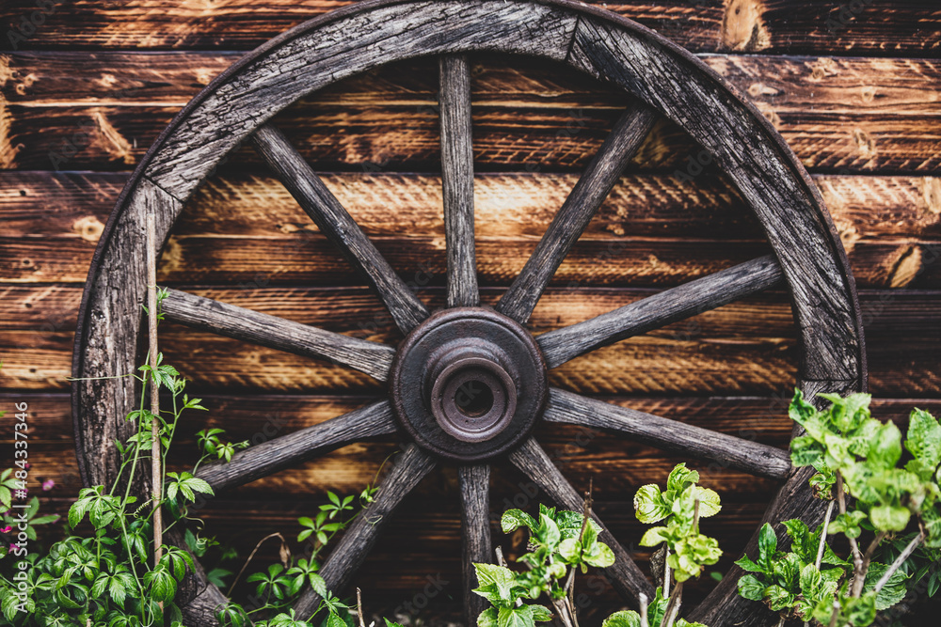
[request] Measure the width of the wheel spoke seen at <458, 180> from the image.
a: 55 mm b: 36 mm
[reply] b
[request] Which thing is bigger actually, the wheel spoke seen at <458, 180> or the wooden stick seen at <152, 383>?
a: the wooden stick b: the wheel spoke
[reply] a
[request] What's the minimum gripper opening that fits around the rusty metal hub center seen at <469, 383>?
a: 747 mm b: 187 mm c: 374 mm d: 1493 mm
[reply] b
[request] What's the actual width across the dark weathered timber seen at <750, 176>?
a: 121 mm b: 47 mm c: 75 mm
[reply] c
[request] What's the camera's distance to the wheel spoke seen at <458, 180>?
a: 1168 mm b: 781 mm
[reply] b
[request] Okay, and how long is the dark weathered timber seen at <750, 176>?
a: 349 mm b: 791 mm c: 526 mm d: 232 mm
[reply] c
